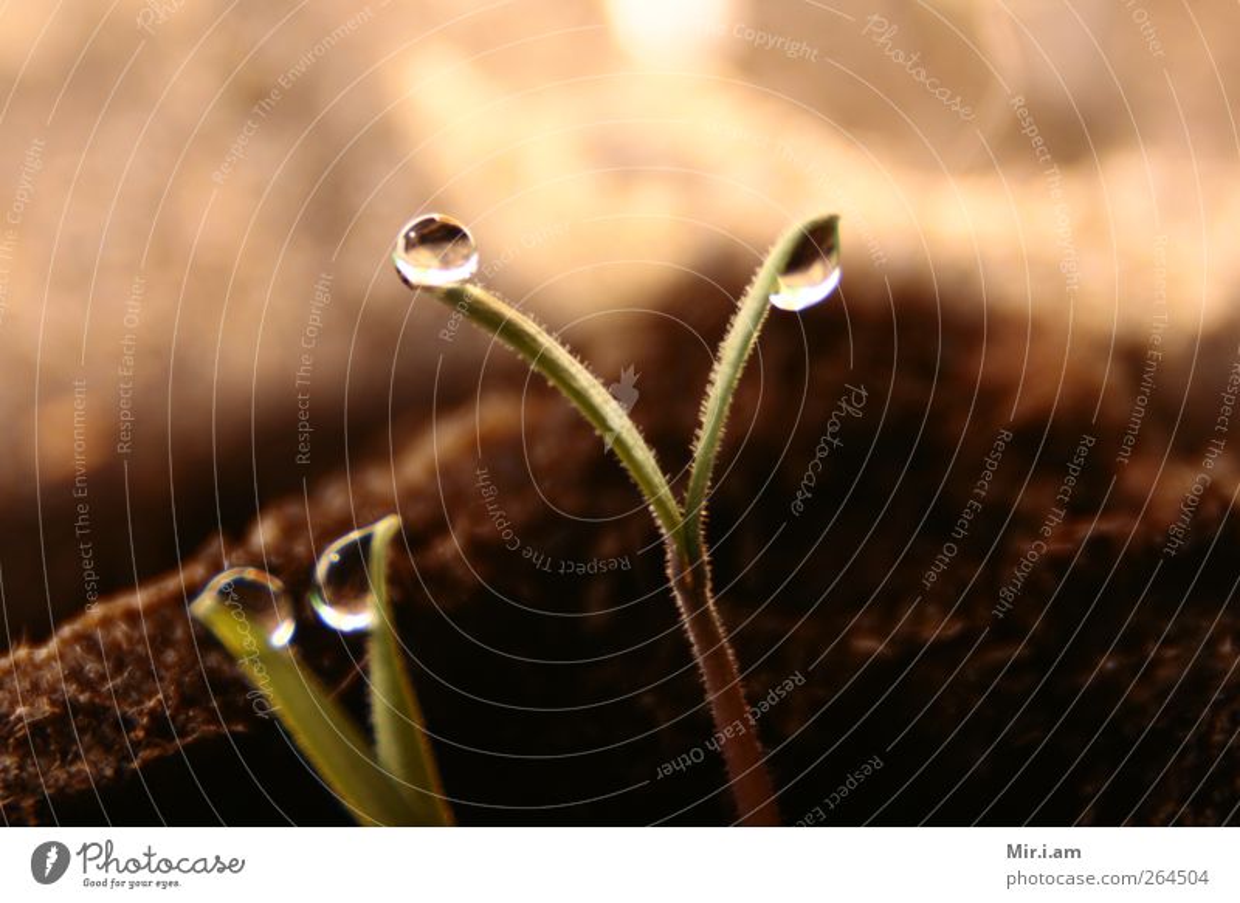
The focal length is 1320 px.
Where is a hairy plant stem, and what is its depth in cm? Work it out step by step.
Position in the image: (670, 525)
Endpoints: (475, 284), (777, 823)
Apparent size = sqrt((777 - 475)^2 + (823 - 284)^2) = 618 px
Actual size: about 2.0 cm
Depth = focal length * actual size / apparent size = 1320 * 2.0 / 618 = 4.3 cm
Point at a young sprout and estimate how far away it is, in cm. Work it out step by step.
Position in the image: (676, 521)
Endpoints: (448, 219), (774, 823)
Apparent size = sqrt((774 - 448)^2 + (823 - 219)^2) = 686 px
Actual size: about 2.2 cm
Depth = focal length * actual size / apparent size = 1320 * 2.2 / 686 = 4.2 cm
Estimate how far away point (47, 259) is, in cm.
4.5
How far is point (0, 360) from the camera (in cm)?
4.5
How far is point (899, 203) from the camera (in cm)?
4.6
